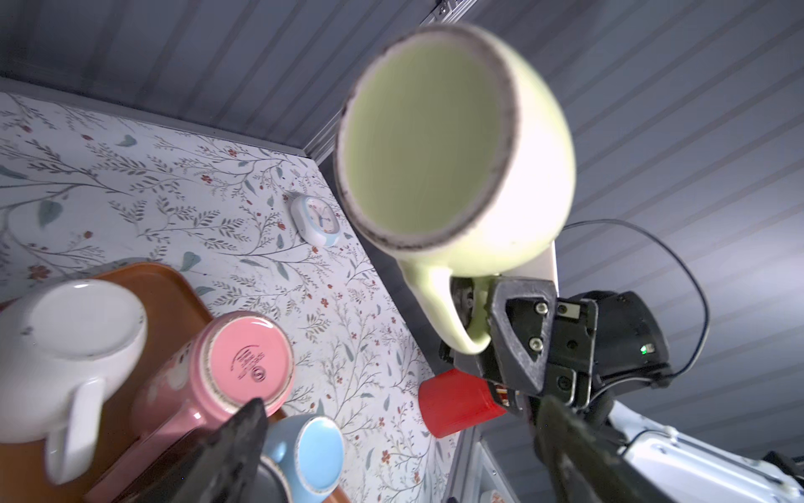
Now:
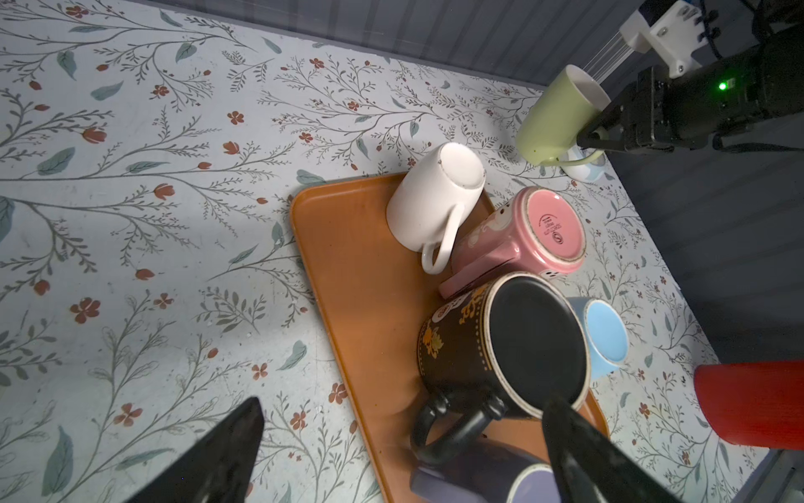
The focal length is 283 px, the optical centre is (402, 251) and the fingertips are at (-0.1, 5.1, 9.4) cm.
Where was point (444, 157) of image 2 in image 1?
[40, 320]
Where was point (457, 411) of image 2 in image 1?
out of view
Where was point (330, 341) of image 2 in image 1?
out of view
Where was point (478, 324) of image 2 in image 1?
out of view
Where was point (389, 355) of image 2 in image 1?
out of view
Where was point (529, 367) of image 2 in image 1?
out of view
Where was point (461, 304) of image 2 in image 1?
out of view
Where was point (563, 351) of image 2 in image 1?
out of view
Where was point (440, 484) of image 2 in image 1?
out of view
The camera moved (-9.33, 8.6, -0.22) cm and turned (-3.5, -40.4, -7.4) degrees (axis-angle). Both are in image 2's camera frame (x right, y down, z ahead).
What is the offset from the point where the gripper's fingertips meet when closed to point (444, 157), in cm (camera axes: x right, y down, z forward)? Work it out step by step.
Same point in image 1: (40, 320)
Lens distortion: small, but non-square pixels can throw off triangulation
Depth ≈ 26.1 cm
Right of the camera ≈ 3.9 cm
Down from the camera ≈ -8.1 cm
From the fingertips = (right, down, depth) - fingertips = (3.9, -8.1, 26.1) - (-0.1, 5.1, 9.4) = (4.0, -13.2, 16.7) cm
Between the fingers? no
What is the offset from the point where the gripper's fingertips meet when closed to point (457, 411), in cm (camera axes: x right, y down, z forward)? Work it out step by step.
Same point in image 1: out of view, so can't triangulate
Depth ≈ 24.5 cm
Right of the camera ≈ 4.8 cm
Down from the camera ≈ 12.9 cm
From the fingertips = (right, down, depth) - fingertips = (4.8, 12.9, 24.5) - (-0.1, 5.1, 9.4) = (4.9, 7.8, 15.1) cm
Between the fingers? no
